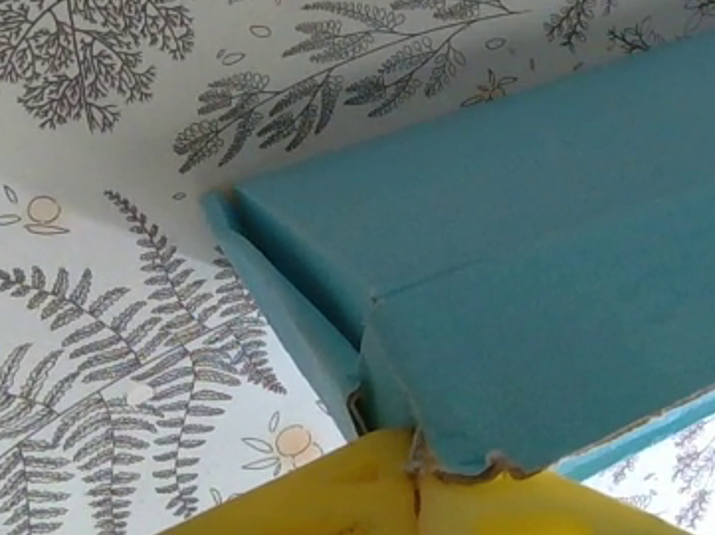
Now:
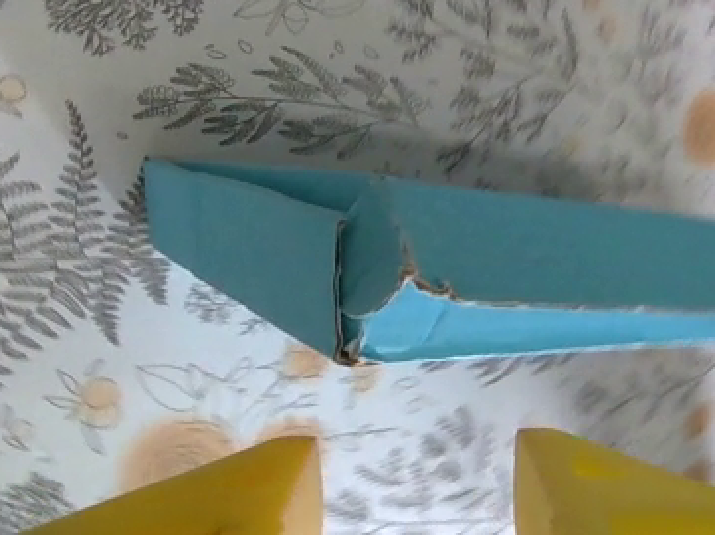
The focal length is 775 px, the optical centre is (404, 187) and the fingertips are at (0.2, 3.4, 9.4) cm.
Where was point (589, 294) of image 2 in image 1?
out of view
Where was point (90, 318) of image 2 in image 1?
[245, 381]
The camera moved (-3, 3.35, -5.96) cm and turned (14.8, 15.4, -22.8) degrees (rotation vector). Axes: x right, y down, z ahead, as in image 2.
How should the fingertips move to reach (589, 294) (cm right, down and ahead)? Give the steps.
Same point in image 1: out of view, so can't triangulate
Depth ≈ 15.0 cm
Right of the camera = (x − centre x) × depth ÷ focal length = (589 − 404) × 15.0 ÷ 775 = 3.6 cm
Down from the camera = (y − centre y) × depth ÷ focal length = (294 − 187) × 15.0 ÷ 775 = 2.1 cm
Offset = (right, down, depth) − fingertips = (3.6, 2.1, 15.0) − (0.2, 3.4, 9.4) = (3.4, -1.3, 5.6) cm
If I closed now, would that point be between the fingertips? no
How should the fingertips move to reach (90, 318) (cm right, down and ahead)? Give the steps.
Same point in image 1: (245, 381)
Lens distortion: small
Without the rotation = (245, 381) rotated by (-14.8, -15.4, 22.8) degrees = (-142, 502)
Disparity in x = -142 − 90 = -232 px
Pixels from centre = -142 − 404 = -546 px
Depth = (focal length × move right − pixels from centre × move ahead) ÷ disparity = (775 × (-3) − (-546) × (-5.96)) ÷ (-232) = (-2325 − 3254.16) ÷ (-232) = -5579.16 ÷ (-232) = 24.0 cm
Right of the camera = (x − centre x) × depth ÷ focal length = (90 − 404) × 24.0 ÷ 775 = -9.7 cm
Down from the camera = (y − centre y) × depth ÷ focal length = (318 − 187) × 24.0 ÷ 775 = 4.1 cm
Offset = (right, down, depth) − fingertips = (-9.7, 4.1, 24.0) − (0.2, 3.4, 9.4) = (-9.9, 0.7, 14.6) cm
If I closed now, would that point be between the fingertips? no
